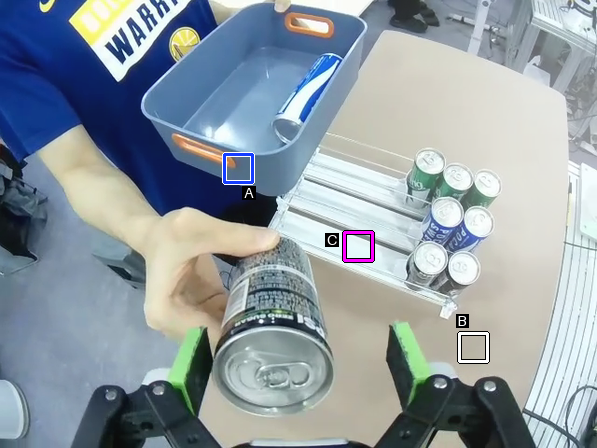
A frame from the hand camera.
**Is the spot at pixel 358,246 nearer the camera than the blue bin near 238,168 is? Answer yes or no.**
no

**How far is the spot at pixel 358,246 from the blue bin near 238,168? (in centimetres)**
33cm

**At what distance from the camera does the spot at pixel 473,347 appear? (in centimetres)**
52cm

